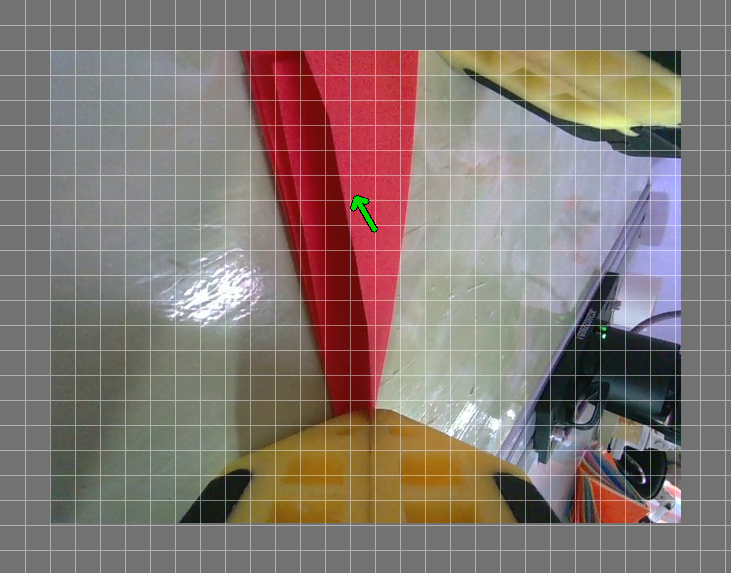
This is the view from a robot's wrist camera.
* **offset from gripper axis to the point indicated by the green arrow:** left: 0 centimeters, up: 5 centimeters
